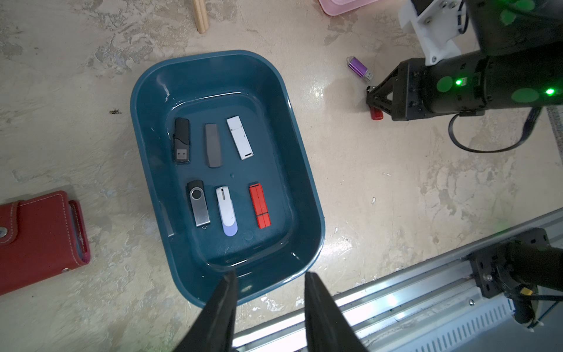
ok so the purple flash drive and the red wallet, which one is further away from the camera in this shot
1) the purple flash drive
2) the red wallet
1
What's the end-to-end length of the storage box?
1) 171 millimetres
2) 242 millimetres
2
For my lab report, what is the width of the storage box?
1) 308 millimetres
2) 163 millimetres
2
